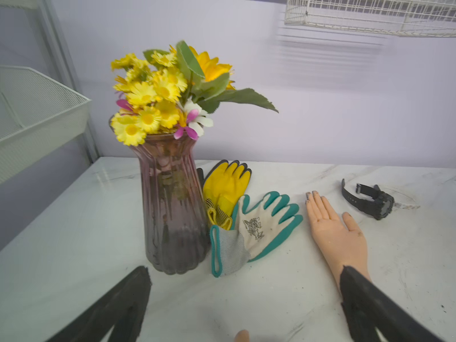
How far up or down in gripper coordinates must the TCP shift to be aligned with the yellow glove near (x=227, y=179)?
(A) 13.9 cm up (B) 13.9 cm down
(B)
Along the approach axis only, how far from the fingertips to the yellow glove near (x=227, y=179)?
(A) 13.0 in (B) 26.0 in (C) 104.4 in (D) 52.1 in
(A)
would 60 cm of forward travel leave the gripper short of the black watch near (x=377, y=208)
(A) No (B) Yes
(A)
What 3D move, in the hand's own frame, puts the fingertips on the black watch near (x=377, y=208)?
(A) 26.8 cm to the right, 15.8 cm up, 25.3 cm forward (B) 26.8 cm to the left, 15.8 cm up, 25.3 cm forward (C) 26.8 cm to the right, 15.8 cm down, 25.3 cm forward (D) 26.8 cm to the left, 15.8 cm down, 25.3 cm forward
(C)
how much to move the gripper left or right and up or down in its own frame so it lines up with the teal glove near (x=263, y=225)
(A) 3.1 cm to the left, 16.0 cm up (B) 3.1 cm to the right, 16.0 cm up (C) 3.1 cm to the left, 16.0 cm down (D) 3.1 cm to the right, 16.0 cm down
(D)
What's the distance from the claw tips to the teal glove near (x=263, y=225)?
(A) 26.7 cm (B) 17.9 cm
(A)
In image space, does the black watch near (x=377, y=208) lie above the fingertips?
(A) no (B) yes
(B)
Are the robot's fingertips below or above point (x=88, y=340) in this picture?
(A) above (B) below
(A)
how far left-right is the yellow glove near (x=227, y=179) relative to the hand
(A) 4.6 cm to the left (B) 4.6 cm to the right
(A)
